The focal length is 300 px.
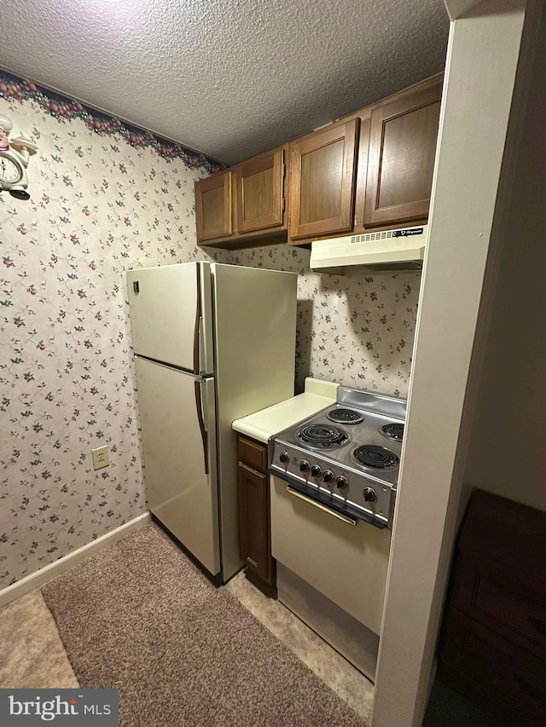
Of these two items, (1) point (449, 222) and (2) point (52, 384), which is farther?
(2) point (52, 384)

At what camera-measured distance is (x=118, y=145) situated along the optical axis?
1667mm

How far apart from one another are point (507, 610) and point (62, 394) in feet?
7.08

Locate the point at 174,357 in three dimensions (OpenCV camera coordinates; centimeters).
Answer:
(-50, -3, 153)

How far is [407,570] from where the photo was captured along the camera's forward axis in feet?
2.87

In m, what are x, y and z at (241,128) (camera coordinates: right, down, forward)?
(-0.17, -1.32, 1.68)

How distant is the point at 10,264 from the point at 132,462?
1307 mm

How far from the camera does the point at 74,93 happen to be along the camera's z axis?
1448 millimetres

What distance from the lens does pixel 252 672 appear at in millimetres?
1281

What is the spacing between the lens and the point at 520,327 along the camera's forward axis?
1146 millimetres

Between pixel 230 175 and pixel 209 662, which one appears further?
pixel 230 175

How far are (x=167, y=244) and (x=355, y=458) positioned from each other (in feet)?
5.70

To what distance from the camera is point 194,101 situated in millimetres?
1470

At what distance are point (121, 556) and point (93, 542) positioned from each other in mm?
198

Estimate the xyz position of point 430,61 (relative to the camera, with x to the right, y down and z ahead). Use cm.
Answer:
(64, -122, 121)

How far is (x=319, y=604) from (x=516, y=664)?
0.73 meters

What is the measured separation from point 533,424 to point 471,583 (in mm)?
637

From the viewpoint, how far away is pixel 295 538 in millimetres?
1355

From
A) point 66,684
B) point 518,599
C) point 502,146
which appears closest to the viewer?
point 502,146

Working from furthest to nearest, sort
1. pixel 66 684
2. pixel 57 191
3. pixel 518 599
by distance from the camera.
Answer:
pixel 57 191 → pixel 66 684 → pixel 518 599

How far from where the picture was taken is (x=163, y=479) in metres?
1.86

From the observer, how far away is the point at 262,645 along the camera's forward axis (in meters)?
1.38

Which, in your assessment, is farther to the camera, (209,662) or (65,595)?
(65,595)
